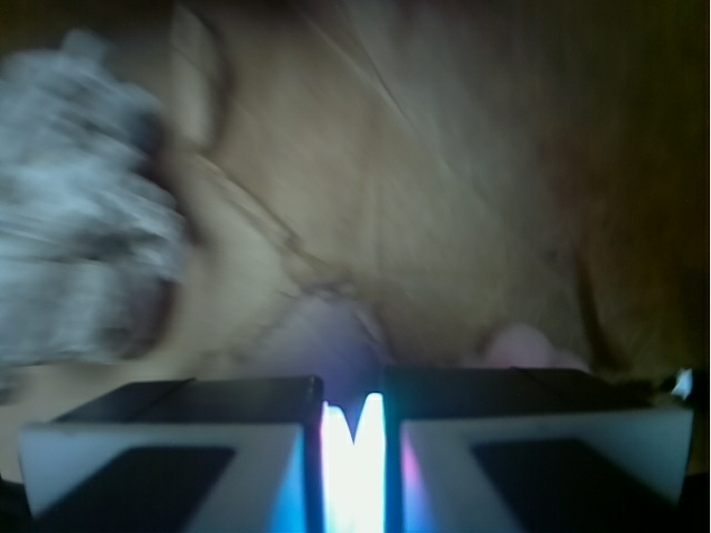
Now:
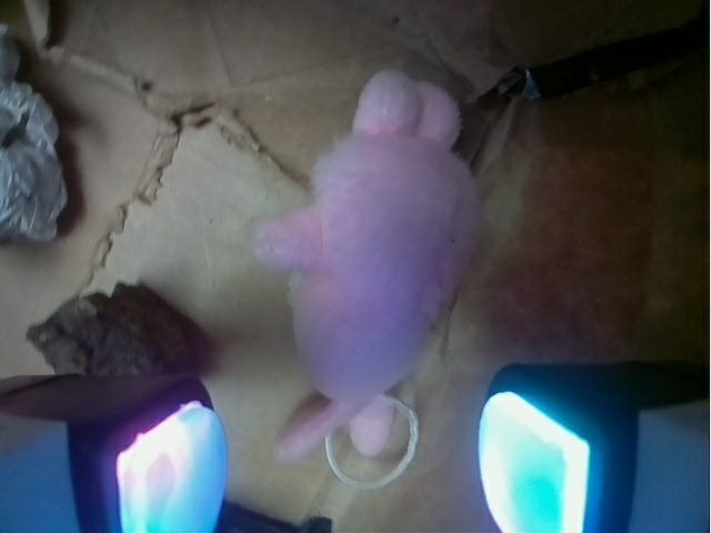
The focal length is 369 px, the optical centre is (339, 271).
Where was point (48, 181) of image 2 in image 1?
[138, 314]
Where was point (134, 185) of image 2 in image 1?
[228, 337]
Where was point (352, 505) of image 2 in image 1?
out of view
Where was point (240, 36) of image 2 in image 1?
[404, 219]
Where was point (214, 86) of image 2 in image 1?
[360, 261]
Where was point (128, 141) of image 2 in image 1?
[242, 284]
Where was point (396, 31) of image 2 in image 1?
[552, 271]
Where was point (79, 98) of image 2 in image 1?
[205, 213]
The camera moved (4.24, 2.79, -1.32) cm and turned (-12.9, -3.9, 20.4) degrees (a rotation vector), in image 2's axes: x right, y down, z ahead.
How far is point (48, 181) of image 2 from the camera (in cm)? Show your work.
Match in image 1: (138, 314)
Lens distortion: too large to triangulate
Depth by eye: about 8.9 cm
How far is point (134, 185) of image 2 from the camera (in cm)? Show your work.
Match in image 1: (228, 337)
Lens distortion: small
Without the rotation = (228, 337) rotated by (12.9, 3.9, -20.4) degrees = (271, 283)
Shift in x = 271 - 134 = 137 px
Pixels from centre = 271 - 339 = -68 px
Depth = (focal length * move right - pixels from centre * move ahead) / shift = (369 * 4.24 - (-68) * (-1.32)) / 137 = (1564.56 - 89.76) / 137 = 1474.8 / 137 = 10.8 cm
